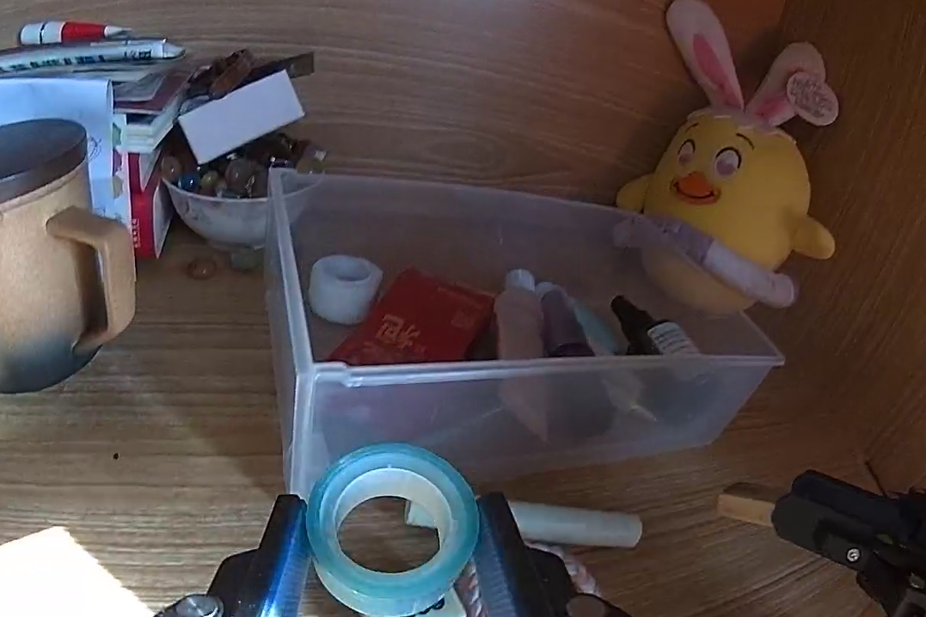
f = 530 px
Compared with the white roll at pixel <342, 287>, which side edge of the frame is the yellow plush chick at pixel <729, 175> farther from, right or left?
left
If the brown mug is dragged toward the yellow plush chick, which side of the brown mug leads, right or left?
right
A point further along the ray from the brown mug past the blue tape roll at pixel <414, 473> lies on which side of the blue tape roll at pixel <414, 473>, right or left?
right
